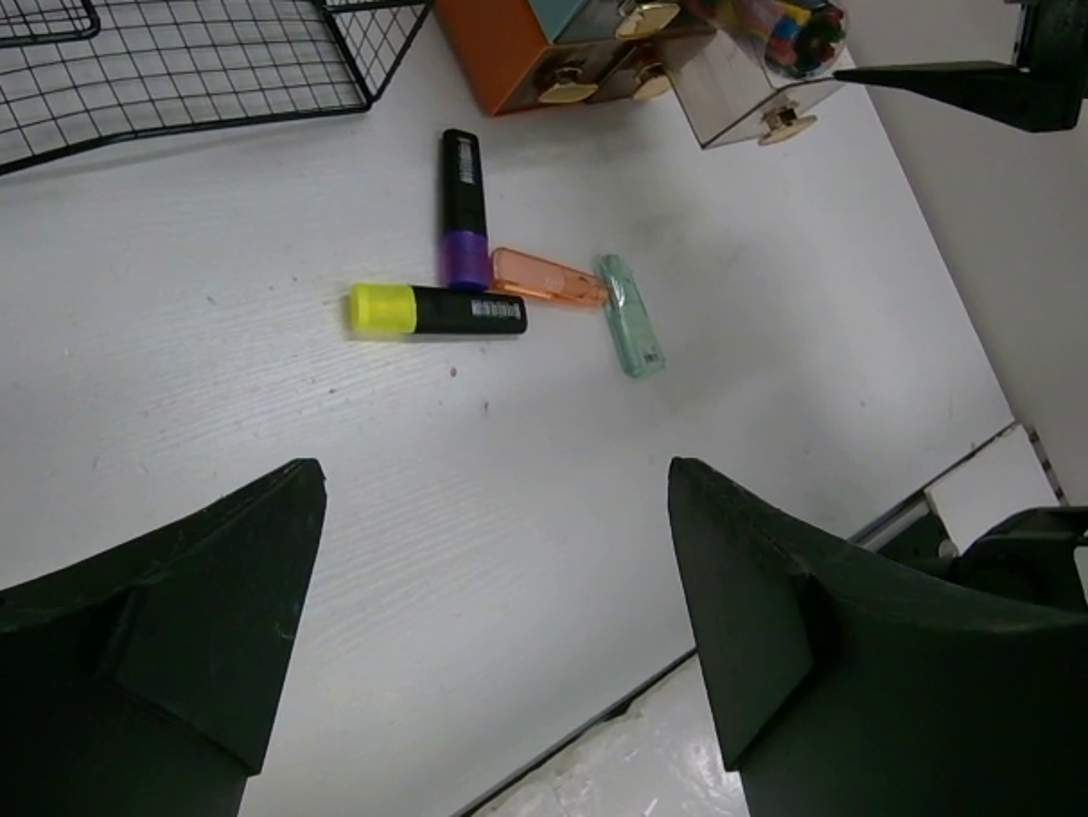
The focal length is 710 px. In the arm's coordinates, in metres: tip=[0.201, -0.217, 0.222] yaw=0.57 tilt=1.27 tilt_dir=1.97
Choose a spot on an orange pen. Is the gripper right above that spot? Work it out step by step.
Orange pen: at (548, 277)
Spot straight below the gripper: (288, 566)
Error right in the image ≈ 0.135 m
Error up in the image ≈ 0.179 m
Image right, in the arm's axes = (cos(yaw), sin(yaw)) = (cos(0.57), sin(0.57)) = (0.842, 0.540)
Image up, in the arm's axes = (-sin(yaw), cos(yaw)) = (-0.540, 0.842)
Move = error right * image right + error up * image up = 0.135 * (0.842, 0.540) + 0.179 * (-0.540, 0.842) = (0.017, 0.224) m
New position = tip + move = (0.201, -0.217) + (0.017, 0.224) = (0.218, 0.007) m
Length of the move = sqrt(0.017^2 + 0.224^2) = 0.225 m
Lined up (within 0.02 m)? 0.225 >= 0.02, so no
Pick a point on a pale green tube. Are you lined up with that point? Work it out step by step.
Pale green tube: at (627, 315)
Spot straight below the gripper: (288, 566)
Error right in the image ≈ 0.195 m
Error up in the image ≈ 0.167 m
Image right, in the arm's axes = (cos(yaw), sin(yaw)) = (cos(0.57), sin(0.57)) = (0.842, 0.540)
Image up, in the arm's axes = (-sin(yaw), cos(yaw)) = (-0.540, 0.842)
Move = error right * image right + error up * image up = 0.195 * (0.842, 0.540) + 0.167 * (-0.540, 0.842) = (0.074, 0.246) m
New position = tip + move = (0.201, -0.217) + (0.074, 0.246) = (0.275, 0.029) m
Length of the move = sqrt(0.074^2 + 0.246^2) = 0.257 m
Lined up (within 0.02 m)? 0.257 >= 0.02, so no
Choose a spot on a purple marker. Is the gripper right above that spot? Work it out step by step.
Purple marker: at (464, 209)
Spot straight below the gripper: (288, 566)
Error right in the image ≈ 0.076 m
Error up in the image ≈ 0.206 m
Image right, in the arm's axes = (cos(yaw), sin(yaw)) = (cos(0.57), sin(0.57)) = (0.842, 0.540)
Image up, in the arm's axes = (-sin(yaw), cos(yaw)) = (-0.540, 0.842)
Move = error right * image right + error up * image up = 0.076 * (0.842, 0.540) + 0.206 * (-0.540, 0.842) = (-0.047, 0.214) m
New position = tip + move = (0.201, -0.217) + (-0.047, 0.214) = (0.154, -0.003) m
Length of the move = sqrt((-0.047)^2 + 0.214^2) = 0.219 m
Lined up (within 0.02 m)? 0.219 >= 0.02, so no
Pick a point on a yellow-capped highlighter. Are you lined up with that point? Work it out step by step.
Yellow-capped highlighter: at (433, 307)
Spot straight below the gripper: (288, 566)
Error right in the image ≈ 0.059 m
Error up in the image ≈ 0.139 m
Image right, in the arm's axes = (cos(yaw), sin(yaw)) = (cos(0.57), sin(0.57)) = (0.842, 0.540)
Image up, in the arm's axes = (-sin(yaw), cos(yaw)) = (-0.540, 0.842)
Move = error right * image right + error up * image up = 0.059 * (0.842, 0.540) + 0.139 * (-0.540, 0.842) = (-0.025, 0.149) m
New position = tip + move = (0.201, -0.217) + (-0.025, 0.149) = (0.176, -0.068) m
Length of the move = sqrt((-0.025)^2 + 0.149^2) = 0.151 m
Lined up (within 0.02 m)? 0.151 >= 0.02, so no
